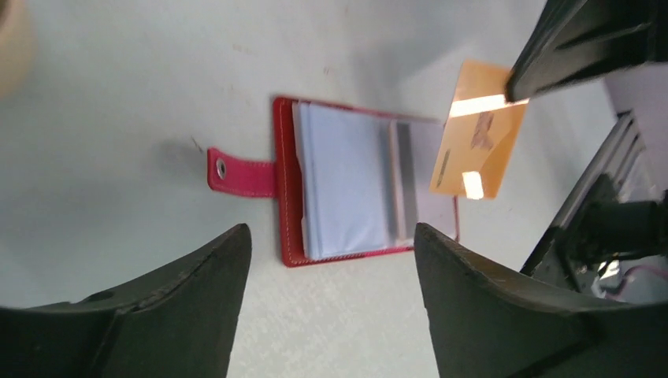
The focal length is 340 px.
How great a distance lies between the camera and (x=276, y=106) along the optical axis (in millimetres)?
208

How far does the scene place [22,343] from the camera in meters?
0.045

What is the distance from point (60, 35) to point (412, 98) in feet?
0.753

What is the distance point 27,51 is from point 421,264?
19.2 centimetres

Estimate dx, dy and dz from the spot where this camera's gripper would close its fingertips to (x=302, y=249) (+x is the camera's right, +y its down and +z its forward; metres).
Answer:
(-0.018, 0.017, 0.051)

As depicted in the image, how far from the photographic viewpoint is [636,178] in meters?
0.565

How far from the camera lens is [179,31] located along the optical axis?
0.604 feet

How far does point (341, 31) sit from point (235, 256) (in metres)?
0.193

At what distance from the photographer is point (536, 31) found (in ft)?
0.690

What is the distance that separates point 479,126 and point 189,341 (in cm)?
19.9

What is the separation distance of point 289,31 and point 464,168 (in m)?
0.147

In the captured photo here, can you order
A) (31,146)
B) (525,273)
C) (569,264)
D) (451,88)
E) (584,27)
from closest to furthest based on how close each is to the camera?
(31,146) < (584,27) < (451,88) < (525,273) < (569,264)

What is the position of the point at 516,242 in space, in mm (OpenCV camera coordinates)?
(183, 52, 340)

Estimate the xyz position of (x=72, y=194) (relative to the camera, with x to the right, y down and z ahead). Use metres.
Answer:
(-0.117, 0.002, 0.148)

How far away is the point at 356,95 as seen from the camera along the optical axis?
9.78 inches

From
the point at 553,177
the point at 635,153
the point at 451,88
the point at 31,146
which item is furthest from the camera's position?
the point at 635,153

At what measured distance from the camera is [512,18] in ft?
1.325

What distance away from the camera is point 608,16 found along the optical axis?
0.660 ft

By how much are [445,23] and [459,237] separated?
205 mm

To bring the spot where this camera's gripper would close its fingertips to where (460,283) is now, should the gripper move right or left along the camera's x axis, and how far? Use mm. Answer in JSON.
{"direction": "right", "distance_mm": 37}

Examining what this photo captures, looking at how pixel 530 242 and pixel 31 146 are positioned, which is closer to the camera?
pixel 31 146

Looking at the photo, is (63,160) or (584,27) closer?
(63,160)

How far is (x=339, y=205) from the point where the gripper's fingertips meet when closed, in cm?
6.8

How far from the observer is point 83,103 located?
0.155 metres

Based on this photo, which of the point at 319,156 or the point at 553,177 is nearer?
the point at 319,156

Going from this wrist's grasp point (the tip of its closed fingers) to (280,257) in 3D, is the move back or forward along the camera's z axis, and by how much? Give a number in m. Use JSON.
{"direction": "forward", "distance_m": 0.049}

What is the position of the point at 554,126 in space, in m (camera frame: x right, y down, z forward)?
(0.278, -0.081, 0.427)
